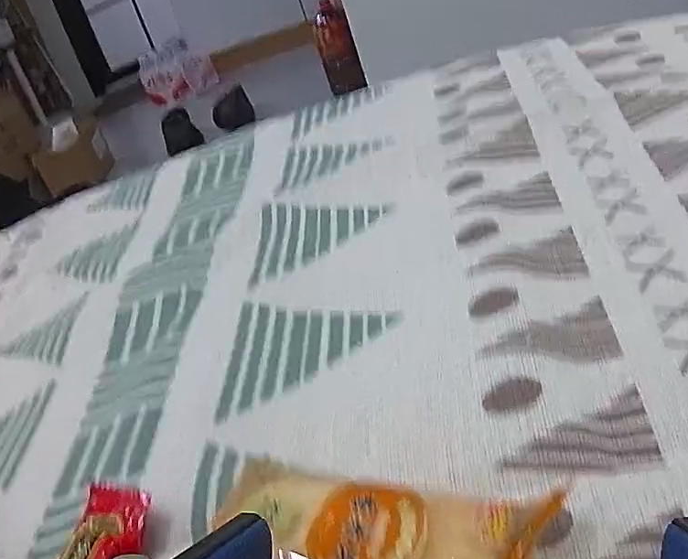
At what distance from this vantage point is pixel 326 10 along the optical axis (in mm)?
1766

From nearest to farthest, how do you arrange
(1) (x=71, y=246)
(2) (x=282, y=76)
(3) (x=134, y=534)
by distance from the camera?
1. (3) (x=134, y=534)
2. (1) (x=71, y=246)
3. (2) (x=282, y=76)

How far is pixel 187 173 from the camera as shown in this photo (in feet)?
1.58

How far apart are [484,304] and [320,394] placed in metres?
0.07

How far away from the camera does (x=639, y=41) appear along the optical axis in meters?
0.39

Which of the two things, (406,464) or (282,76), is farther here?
(282,76)

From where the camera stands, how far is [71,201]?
53.5cm

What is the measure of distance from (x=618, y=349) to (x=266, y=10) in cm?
257.2

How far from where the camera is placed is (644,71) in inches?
13.73

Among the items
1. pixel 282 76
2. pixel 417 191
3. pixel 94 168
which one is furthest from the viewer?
pixel 282 76

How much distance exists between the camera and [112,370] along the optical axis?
307 mm

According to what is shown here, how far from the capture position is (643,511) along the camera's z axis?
0.505 feet

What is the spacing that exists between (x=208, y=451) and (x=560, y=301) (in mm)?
134

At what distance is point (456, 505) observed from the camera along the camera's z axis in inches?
5.96

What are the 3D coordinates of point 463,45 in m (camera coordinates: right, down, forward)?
(0.236, -0.500, 1.374)

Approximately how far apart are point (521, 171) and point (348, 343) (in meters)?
0.12

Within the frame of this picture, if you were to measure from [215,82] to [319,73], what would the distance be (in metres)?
0.53

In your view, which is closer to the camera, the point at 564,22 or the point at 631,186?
the point at 631,186

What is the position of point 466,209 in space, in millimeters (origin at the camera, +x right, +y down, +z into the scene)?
(53, -31, 298)

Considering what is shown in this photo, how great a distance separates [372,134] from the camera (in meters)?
0.41

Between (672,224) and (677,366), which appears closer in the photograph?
(677,366)

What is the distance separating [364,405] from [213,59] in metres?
2.59

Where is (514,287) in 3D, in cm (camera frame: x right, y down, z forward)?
(6.2, 0.3, 24.4)
